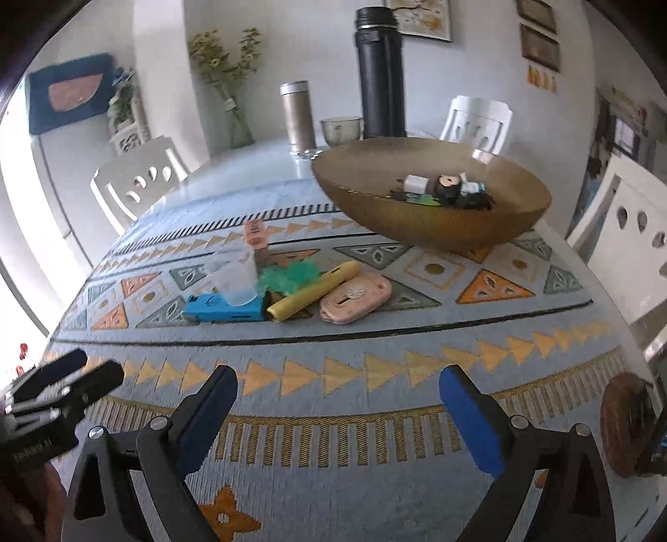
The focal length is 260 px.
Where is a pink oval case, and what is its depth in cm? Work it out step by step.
Position in the image: (357, 298)
Endpoints: (321, 317), (388, 280)
Apparent size = √((388 - 321)² + (317 - 280)²) = 77 px
Actual size ≈ 5.9 cm
Depth = focal length × actual size / apparent size = 260 × 5.9 / 77 = 19.9 cm
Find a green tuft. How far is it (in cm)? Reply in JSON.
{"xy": [292, 273], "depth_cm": 18.5}
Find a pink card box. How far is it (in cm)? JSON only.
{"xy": [255, 234], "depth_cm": 21.0}
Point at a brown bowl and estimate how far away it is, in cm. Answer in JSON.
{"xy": [430, 225], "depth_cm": 16.9}
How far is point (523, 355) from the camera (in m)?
0.144
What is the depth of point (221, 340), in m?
0.182
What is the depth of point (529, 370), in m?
0.135
